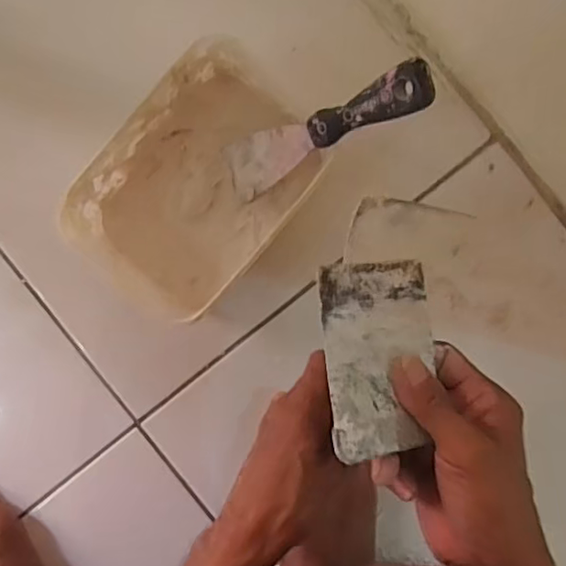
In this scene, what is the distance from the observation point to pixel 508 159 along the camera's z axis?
1.656ft

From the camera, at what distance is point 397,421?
329 mm

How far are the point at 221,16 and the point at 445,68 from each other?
0.201m

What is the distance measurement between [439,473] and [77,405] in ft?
1.168

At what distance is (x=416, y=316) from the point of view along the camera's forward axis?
34.9 centimetres

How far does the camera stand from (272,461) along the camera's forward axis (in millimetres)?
344

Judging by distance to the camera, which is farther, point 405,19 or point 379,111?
point 405,19

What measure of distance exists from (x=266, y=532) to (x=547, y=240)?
34.1cm

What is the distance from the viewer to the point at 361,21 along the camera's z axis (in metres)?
0.501

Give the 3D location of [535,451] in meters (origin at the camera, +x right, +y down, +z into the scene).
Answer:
(0.218, 0.146, 0.513)

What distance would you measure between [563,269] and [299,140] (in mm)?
256

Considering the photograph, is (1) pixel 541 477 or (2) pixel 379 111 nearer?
(2) pixel 379 111

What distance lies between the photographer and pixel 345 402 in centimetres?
31.5

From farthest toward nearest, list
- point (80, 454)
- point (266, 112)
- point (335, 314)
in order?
point (80, 454)
point (266, 112)
point (335, 314)

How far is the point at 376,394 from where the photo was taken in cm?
32.8

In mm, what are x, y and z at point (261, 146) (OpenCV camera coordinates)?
(-17, -108, 463)

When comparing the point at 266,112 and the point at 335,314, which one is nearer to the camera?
the point at 335,314

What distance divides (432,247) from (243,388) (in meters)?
0.226

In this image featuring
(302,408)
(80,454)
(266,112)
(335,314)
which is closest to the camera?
(335,314)

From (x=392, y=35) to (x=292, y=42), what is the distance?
8.6cm

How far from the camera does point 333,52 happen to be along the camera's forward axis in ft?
1.651

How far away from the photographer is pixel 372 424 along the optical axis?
0.320 meters

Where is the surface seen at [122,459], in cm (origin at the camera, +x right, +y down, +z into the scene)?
(-15.1, 16.5, 55.0)
